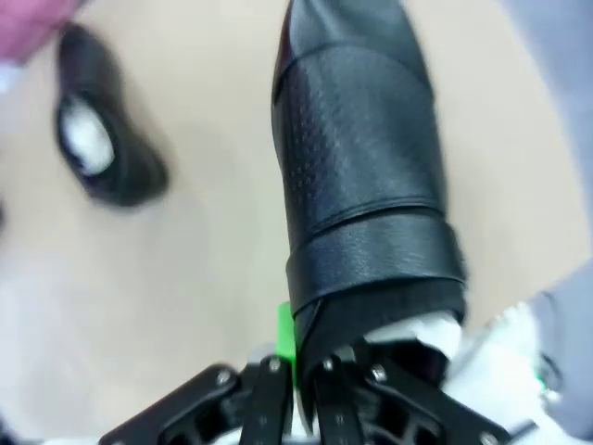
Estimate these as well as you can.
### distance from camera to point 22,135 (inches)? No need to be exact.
14 in

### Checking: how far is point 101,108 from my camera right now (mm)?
258 mm

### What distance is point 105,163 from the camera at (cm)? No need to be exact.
27 cm

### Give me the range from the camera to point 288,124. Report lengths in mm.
123 mm

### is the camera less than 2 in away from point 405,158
no

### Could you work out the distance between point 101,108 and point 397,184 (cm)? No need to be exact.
28 cm

